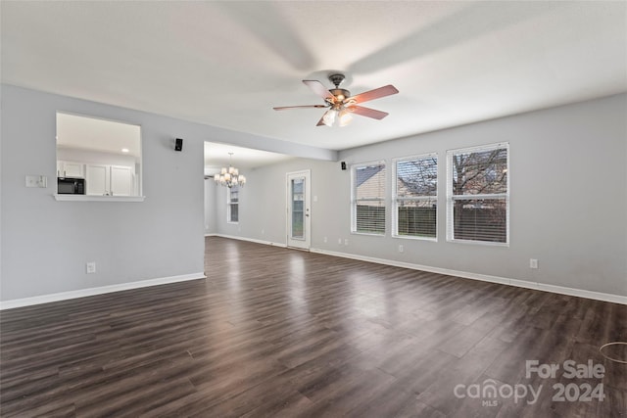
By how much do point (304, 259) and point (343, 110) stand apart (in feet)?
12.8

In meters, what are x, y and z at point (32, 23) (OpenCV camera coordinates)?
(-2.06, -1.36, 2.15)

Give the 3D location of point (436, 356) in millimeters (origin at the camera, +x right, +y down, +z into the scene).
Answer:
(934, 1124, 2221)

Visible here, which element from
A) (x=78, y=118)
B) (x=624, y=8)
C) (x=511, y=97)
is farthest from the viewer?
(x=78, y=118)

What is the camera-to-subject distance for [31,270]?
3367 millimetres

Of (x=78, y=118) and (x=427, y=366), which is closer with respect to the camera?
(x=427, y=366)

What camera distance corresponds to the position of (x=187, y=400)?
170 centimetres

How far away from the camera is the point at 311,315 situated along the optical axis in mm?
3057

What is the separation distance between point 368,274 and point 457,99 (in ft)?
9.60

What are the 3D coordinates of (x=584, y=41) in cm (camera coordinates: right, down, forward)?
(219, -136, 237)

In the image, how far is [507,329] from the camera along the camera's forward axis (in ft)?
8.89

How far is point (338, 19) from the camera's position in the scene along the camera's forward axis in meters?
2.08

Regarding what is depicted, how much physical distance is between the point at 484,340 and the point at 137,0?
3642 mm

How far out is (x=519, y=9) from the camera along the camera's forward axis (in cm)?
199

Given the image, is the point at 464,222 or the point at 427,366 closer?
the point at 427,366

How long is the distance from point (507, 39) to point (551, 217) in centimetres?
275

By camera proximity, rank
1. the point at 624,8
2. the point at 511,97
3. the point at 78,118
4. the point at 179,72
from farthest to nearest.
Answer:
1. the point at 78,118
2. the point at 511,97
3. the point at 179,72
4. the point at 624,8

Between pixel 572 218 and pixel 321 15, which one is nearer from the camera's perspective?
pixel 321 15

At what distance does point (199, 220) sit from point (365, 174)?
357 cm

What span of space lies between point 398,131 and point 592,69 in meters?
2.61

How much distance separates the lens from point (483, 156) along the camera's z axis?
4.66m

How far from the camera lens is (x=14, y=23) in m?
2.14

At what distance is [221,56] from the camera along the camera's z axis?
8.52ft
